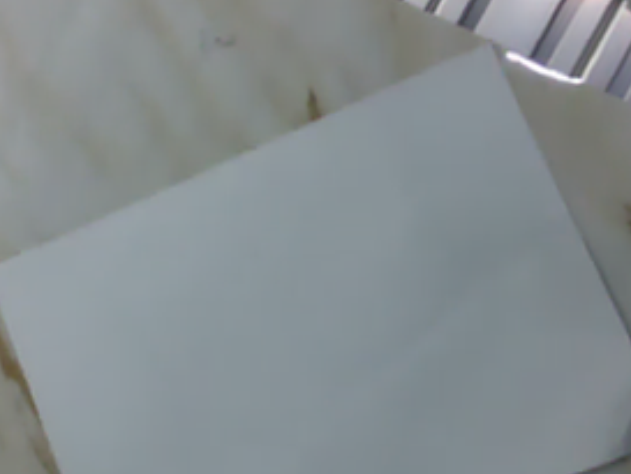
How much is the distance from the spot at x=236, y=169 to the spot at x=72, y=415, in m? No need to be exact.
0.16
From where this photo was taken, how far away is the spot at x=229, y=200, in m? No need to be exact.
0.55
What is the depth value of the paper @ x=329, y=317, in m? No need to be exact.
0.54
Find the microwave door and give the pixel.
microwave door not found
